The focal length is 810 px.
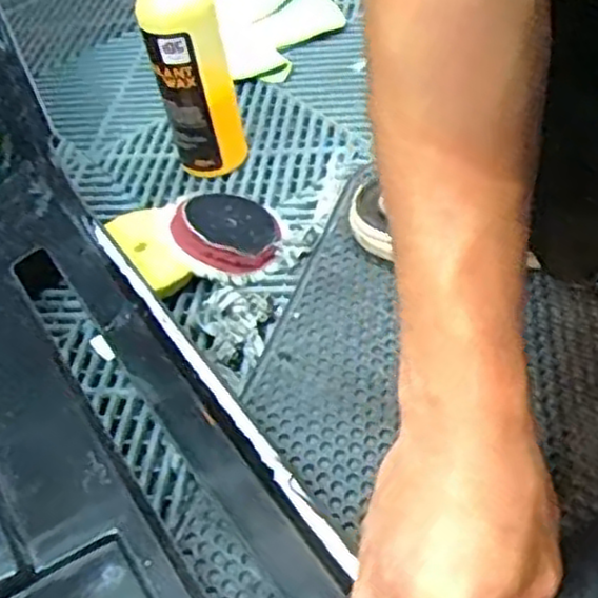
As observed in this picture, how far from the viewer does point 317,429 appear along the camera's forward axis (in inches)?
20.59

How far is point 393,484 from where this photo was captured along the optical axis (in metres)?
0.35

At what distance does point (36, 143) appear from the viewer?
29.60 inches

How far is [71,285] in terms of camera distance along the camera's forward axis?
65.3cm

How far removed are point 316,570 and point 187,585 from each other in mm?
73

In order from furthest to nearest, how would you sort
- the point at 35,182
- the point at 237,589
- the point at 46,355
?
1. the point at 35,182
2. the point at 46,355
3. the point at 237,589

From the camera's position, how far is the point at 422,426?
1.155 ft

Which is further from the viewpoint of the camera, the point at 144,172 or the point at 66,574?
the point at 144,172

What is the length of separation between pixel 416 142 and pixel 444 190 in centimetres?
2.3

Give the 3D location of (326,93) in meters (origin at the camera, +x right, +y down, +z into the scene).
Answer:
(0.028, -0.204, 0.795)

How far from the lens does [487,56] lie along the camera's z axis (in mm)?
321

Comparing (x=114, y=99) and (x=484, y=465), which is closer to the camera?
(x=484, y=465)

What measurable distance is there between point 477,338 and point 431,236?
47 millimetres

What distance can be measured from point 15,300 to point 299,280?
0.22 metres

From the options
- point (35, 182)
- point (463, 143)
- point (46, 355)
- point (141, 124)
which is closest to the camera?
point (463, 143)

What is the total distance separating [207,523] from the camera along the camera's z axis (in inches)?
19.18

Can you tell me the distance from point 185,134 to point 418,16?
0.41m

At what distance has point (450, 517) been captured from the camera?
1.085 feet

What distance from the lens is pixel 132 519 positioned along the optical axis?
490mm

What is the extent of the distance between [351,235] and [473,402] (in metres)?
0.32

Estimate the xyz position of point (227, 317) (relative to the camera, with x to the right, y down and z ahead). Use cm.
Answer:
(-5.2, 1.3, 59.1)

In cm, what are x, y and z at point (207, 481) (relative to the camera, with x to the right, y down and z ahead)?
(-5.6, 11.3, 50.2)

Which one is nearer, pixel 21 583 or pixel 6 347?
pixel 21 583
